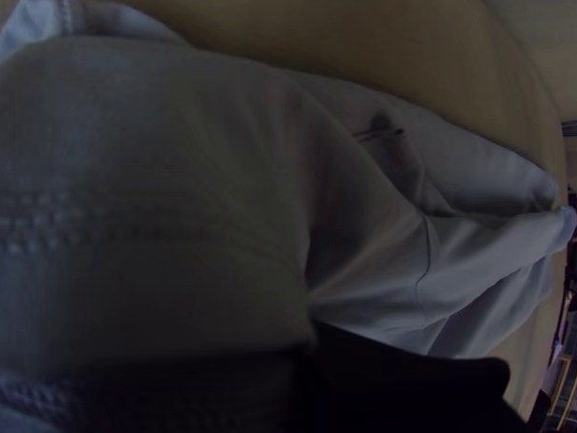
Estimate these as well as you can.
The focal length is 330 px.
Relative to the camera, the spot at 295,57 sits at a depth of 0.13 meters.
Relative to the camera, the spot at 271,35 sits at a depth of 0.13 meters.
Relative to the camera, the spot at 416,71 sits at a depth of 0.19 meters.
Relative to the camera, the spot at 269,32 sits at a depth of 0.13 meters.
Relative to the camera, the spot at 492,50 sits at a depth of 0.29 meters.
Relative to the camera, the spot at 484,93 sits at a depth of 0.25 meters.
